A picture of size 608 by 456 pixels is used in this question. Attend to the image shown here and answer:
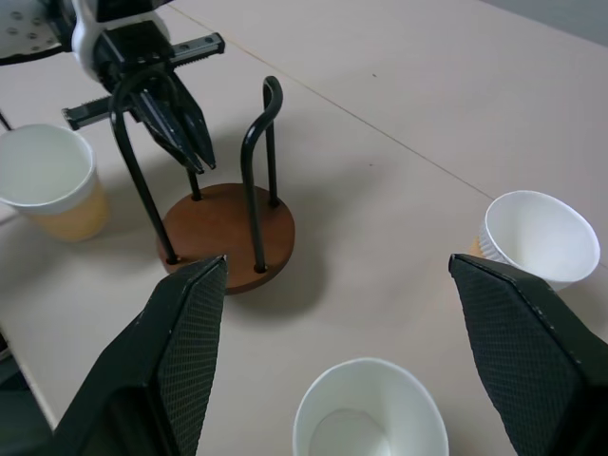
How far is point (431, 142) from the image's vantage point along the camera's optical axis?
1.392 feet

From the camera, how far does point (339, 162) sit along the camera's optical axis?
1.318 ft

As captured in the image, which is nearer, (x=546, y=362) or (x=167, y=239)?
(x=546, y=362)

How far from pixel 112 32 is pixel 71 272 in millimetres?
200

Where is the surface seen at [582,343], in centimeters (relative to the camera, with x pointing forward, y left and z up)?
(6.2, -4.7, -1.9)

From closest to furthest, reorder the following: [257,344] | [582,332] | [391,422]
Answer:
[582,332], [391,422], [257,344]

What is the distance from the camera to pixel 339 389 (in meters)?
0.222

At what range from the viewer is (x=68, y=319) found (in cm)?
29.7

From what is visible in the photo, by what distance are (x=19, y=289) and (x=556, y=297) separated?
14.72 inches

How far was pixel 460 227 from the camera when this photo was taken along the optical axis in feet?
1.154

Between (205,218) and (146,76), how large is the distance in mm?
111

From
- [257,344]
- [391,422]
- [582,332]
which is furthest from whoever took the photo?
[257,344]

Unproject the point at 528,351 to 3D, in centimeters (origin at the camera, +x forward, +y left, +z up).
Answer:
(6.9, -4.3, -2.3)

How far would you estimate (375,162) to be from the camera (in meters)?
0.402

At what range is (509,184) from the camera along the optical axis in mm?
385

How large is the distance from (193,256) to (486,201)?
285 mm

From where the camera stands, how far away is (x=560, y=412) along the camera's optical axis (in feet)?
0.203

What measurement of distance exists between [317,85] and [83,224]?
32.8cm

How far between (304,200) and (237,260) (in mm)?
119

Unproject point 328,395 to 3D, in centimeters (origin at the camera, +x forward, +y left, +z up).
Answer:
(22.1, -1.7, -9.9)

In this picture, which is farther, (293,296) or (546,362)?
(293,296)

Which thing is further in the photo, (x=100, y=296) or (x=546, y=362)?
(x=100, y=296)

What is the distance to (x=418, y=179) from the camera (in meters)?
0.389
